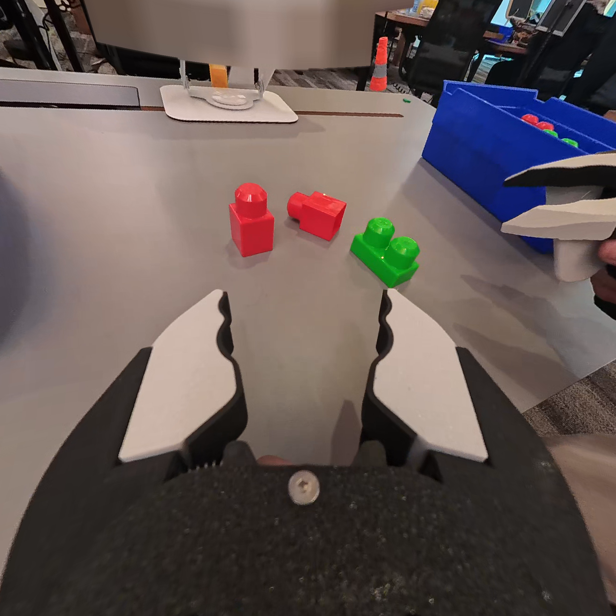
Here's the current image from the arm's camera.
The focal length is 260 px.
* **the spot at pixel 580,310 distance to camera (centimeters):** 27
* **3D dist the spot at pixel 413,133 to the spot at pixel 144,206 (centimeters):** 53
* **the spot at pixel 230,132 camera range (centimeters):** 41
* **farther one between the spot at pixel 558,158 and the spot at pixel 413,133:** spot at pixel 413,133
* **estimated depth of the spot at pixel 144,206 (centimeters):** 27
* **spatial distance the spot at pixel 608,490 to the spot at pixel 264,374 (centimeters):** 23
